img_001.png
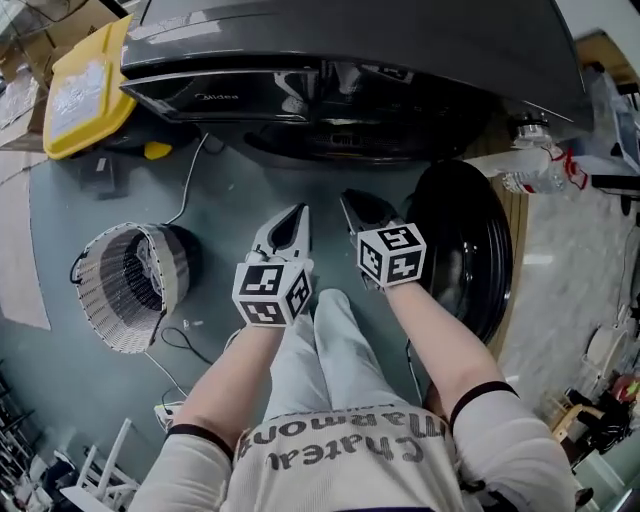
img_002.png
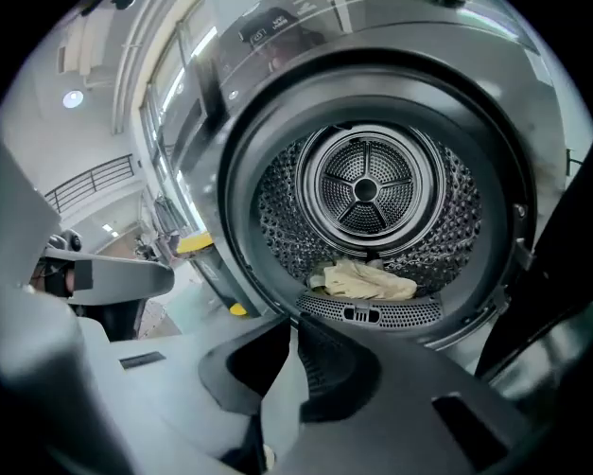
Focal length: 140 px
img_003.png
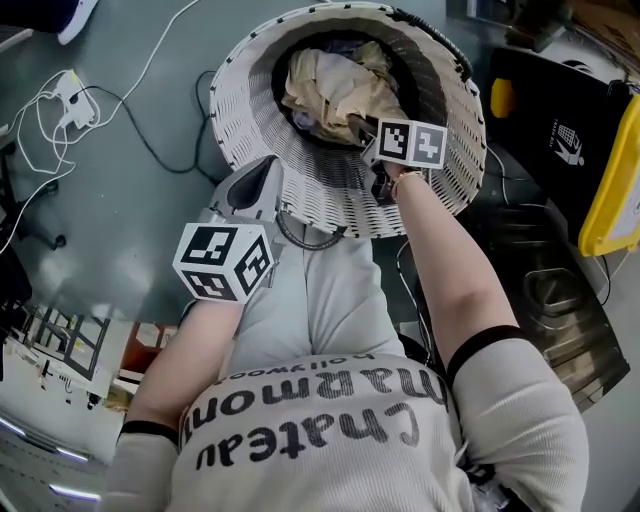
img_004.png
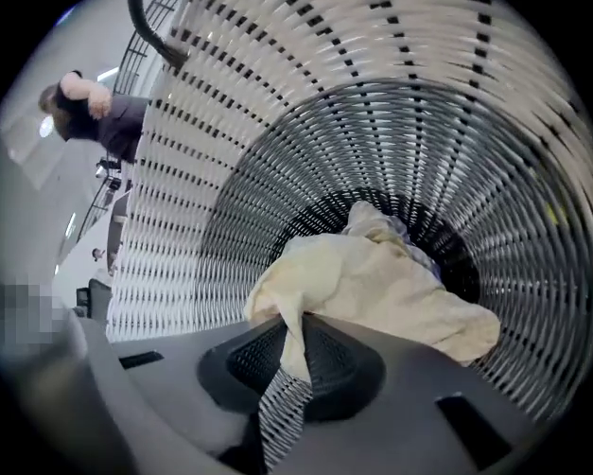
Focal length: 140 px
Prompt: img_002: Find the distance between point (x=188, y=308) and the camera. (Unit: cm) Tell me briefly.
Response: Looks like 99.4 cm.

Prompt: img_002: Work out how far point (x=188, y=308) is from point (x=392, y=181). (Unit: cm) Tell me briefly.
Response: Best guess: 163.9 cm.

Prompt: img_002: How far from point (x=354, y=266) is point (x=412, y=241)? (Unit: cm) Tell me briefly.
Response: Approximately 32.8 cm.

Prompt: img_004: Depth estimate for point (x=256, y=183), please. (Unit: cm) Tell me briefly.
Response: I'd estimate 22.5 cm.

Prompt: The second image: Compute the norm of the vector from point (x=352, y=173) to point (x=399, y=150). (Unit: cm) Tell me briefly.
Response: Close to 19.2 cm.

